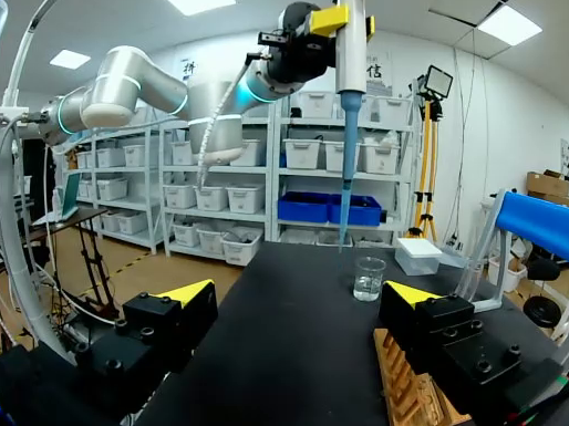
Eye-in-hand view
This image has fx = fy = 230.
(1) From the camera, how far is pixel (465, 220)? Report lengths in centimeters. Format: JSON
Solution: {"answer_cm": 216.0}
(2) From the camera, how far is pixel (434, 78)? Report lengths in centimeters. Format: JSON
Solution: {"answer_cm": 123.1}
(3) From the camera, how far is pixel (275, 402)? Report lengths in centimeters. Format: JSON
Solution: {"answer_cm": 22.9}
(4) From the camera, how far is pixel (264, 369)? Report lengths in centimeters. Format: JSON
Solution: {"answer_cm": 28.9}
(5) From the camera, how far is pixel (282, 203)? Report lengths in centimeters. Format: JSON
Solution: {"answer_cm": 188.9}
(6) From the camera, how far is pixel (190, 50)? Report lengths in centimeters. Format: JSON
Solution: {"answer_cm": 230.1}
